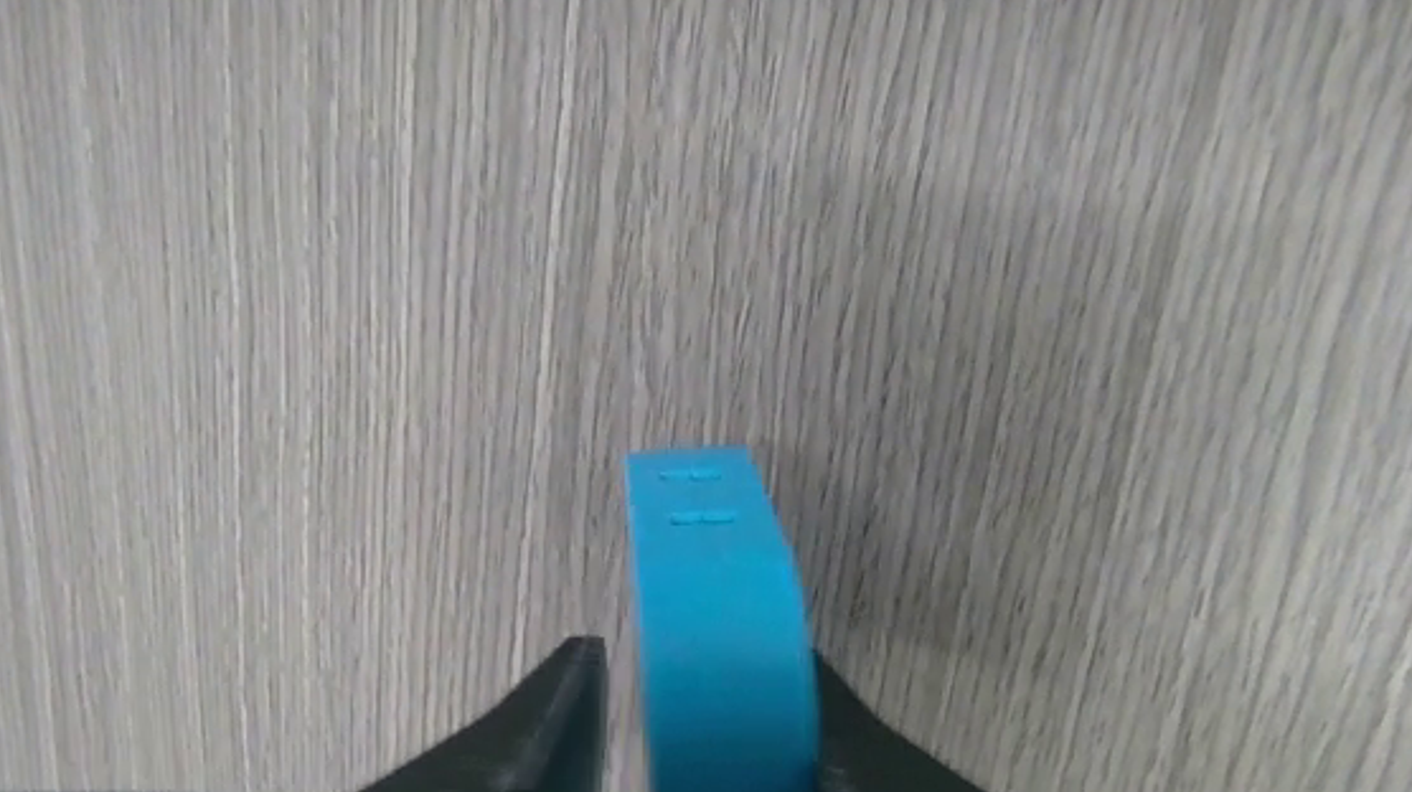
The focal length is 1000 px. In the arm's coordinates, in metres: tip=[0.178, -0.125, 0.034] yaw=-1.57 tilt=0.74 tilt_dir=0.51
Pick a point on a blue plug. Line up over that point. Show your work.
Blue plug: pixel (717, 724)
Going straight down, the gripper lands at: (736, 625)
Error right in the image ≈ 0.025 m
Error up in the image ≈ 0.014 m (measured in the arm's xy plane; from this camera angle, the point appears below the landing spot)
Image right, in the arm's axes = (cos(yaw), sin(yaw)) = (cos(-1.57), sin(-1.57)) = (0.001, -1.000)
Image up, in the arm's axes = (-sin(yaw), cos(yaw)) = (1.000, 0.001)
Move = error right × image right + error up × image up = 0.025 × (0.001, -1.000) + 0.014 × (1.000, 0.001) = (0.014, -0.025) m
New position = tip + move = (0.178, -0.125) + (0.014, -0.025) = (0.192, -0.150) m
Length of the move = √(0.014² + (-0.025)²) = 0.029 m
Lined up before moving (within 0.02 m)? 0.029 ≥ 0.02, so no
